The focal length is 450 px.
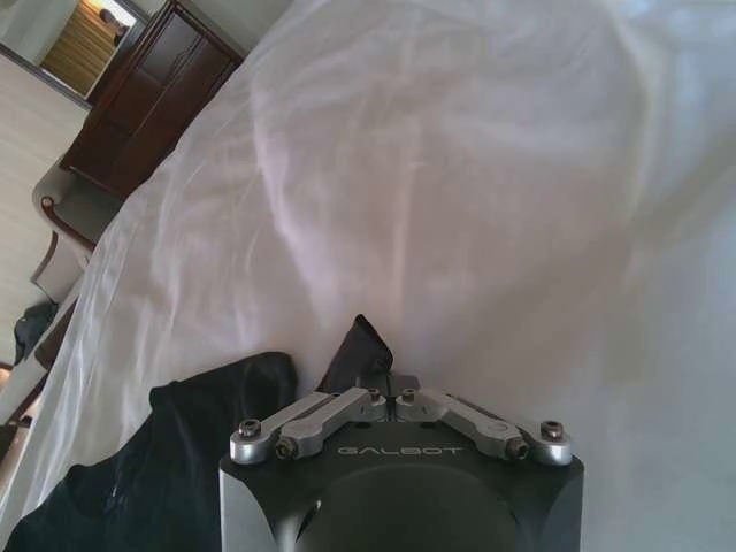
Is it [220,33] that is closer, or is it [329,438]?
[329,438]

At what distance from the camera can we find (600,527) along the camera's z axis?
0.141m

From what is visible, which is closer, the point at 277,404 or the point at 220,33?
the point at 277,404

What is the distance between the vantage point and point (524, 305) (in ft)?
0.690

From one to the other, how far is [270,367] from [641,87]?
27.4 centimetres

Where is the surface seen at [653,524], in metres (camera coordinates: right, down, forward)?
(0.086, 0.073, 0.132)

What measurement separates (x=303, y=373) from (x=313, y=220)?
140 millimetres

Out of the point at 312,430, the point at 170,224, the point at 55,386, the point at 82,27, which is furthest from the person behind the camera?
the point at 82,27

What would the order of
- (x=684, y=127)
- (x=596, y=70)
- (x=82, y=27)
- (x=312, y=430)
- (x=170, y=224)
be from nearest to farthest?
(x=312, y=430)
(x=684, y=127)
(x=596, y=70)
(x=170, y=224)
(x=82, y=27)

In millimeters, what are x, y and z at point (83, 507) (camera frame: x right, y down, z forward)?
(-268, 219, 428)

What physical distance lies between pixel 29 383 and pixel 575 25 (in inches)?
151.55

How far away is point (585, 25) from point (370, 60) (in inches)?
10.04

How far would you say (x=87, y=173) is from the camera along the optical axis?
105.12 inches

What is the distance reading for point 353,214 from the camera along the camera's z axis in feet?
1.154

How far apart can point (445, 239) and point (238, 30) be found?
3119 millimetres

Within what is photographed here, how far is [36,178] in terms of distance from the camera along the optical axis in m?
3.039

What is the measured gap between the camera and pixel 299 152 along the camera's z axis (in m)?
0.478

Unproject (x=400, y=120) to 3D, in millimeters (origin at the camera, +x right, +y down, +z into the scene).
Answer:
(31, -131, 369)

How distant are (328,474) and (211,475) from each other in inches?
10.03

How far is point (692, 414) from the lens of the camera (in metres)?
0.136

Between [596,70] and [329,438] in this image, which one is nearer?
[329,438]

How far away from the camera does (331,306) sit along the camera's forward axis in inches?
12.87

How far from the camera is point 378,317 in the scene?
0.284m
